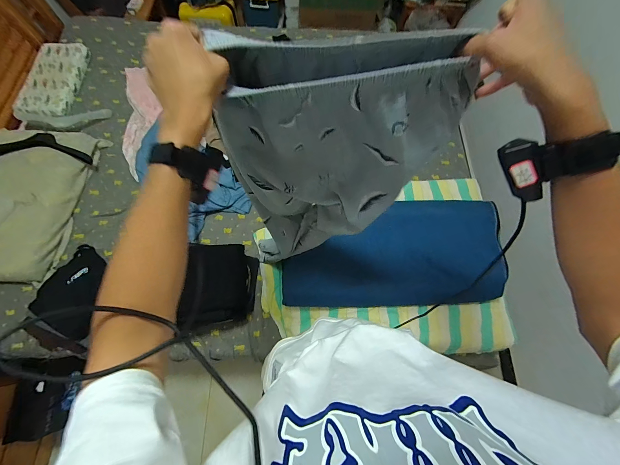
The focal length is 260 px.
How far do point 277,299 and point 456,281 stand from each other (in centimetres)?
69.3

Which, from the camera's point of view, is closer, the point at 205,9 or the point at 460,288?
the point at 460,288

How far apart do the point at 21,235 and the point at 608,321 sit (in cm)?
171.4

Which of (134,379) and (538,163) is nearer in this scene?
(134,379)

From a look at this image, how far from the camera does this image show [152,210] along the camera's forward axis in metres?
0.281

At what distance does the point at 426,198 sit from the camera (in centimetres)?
116.1

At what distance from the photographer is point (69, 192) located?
4.000ft

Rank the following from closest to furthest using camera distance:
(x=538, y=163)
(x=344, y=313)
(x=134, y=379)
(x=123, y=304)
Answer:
(x=134, y=379), (x=123, y=304), (x=538, y=163), (x=344, y=313)

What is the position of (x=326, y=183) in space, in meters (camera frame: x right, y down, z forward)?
(0.035, -0.103, 0.554)

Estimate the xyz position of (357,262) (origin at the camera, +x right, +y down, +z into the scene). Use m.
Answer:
(0.194, 0.124, 1.088)

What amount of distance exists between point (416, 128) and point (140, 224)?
38.4 centimetres

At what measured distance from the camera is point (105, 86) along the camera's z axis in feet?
5.089

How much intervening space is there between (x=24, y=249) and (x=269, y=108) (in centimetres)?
131.6

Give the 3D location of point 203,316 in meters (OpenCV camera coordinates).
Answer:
(-0.420, 0.329, 1.041)

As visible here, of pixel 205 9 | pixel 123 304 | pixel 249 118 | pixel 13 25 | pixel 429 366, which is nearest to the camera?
pixel 123 304

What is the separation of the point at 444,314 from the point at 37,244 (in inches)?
65.01

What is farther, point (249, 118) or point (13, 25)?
point (13, 25)

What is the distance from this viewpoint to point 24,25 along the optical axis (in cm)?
157.1

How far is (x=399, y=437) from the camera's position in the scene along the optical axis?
227 mm

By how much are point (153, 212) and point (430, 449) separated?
1.088ft

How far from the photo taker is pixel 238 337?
3.480 ft

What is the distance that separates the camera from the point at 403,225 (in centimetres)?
108.4

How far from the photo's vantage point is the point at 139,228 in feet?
0.899
